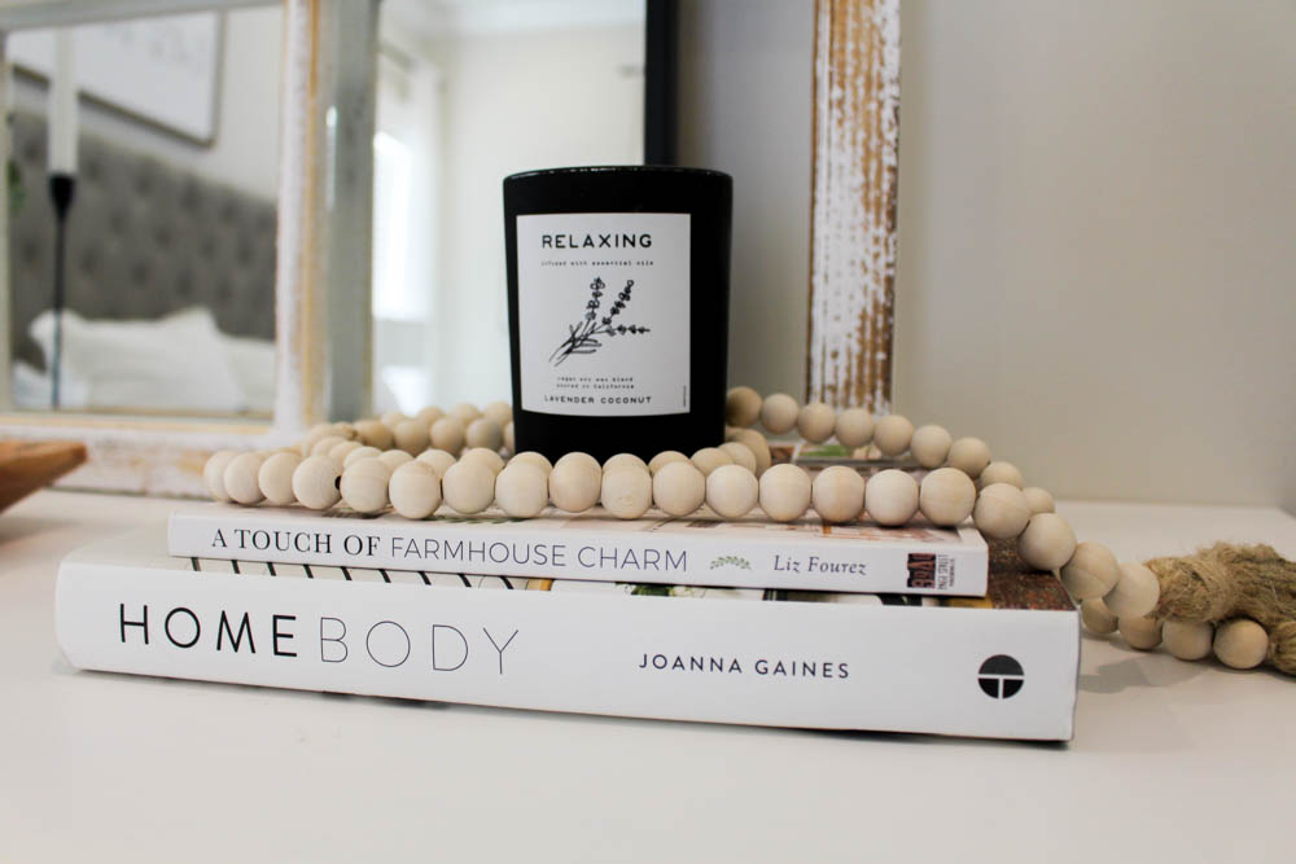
longest side of the stacked book at (594, 613) (centimetres) ... 27.3
the white candle label at (603, 314) grasp width (centimetres) ... 5.3
the black candle jar at (618, 308) z distance from camera (centimetres) ... 35.4
width (the black candle jar at (618, 308)) (centimetres) ... 6.9
far object the white candle label at (603, 314) vs the stacked book at (594, 613) ... white candle label
